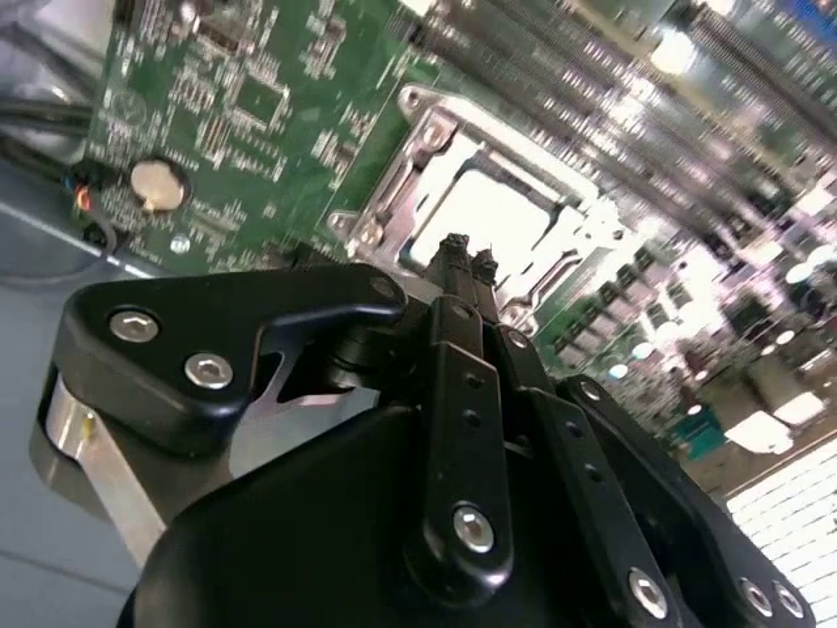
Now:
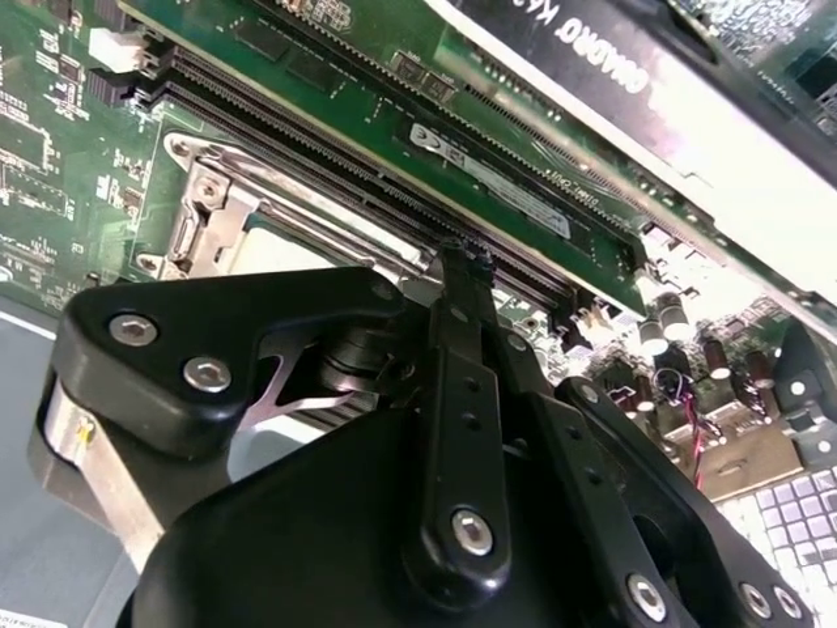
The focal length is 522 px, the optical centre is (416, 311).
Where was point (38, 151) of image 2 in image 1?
[271, 110]
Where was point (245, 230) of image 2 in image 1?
[456, 176]
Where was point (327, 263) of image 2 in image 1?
[529, 203]
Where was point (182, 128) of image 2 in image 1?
[418, 82]
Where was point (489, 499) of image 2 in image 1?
on the gripper
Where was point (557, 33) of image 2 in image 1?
out of view
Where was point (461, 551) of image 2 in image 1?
on the gripper
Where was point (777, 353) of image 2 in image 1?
out of view
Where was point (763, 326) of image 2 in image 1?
out of view
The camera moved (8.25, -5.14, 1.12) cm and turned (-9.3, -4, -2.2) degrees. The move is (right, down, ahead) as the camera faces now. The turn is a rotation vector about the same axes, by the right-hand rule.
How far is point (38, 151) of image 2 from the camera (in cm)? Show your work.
In image 1: (271, 110)
Lens distortion: small
With the camera's turn undone = (271, 110) rotated by (9.3, 4, 2.2) degrees = (309, 5)
Disparity in x = 309 − 38 = 271 px
Pixels from centre = 309 − 416 = -107 px
Depth = (focal length × move right − pixels from centre × move ahead) ÷ disparity = (522 × 8.25 − (-107) × 1.12) ÷ 271 = (4306.5 − (-119.84)) ÷ 271 = 4426.34 ÷ 271 = 16.3 cm
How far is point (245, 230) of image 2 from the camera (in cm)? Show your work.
In image 1: (456, 176)
Lens distortion: small
With the camera's turn undone = (456, 176) rotated by (9.3, 4, 2.2) degrees = (504, 82)
Disparity in x = 504 − 245 = 259 px
Pixels from centre = 504 − 416 = 88 px
Depth = (focal length × move right − pixels from centre × move ahead) ÷ disparity = (522 × 8.25 − 88 × 1.12) ÷ 259 = (4306.5 − 98.56) ÷ 259 = 4207.94 ÷ 259 = 16.2 cm
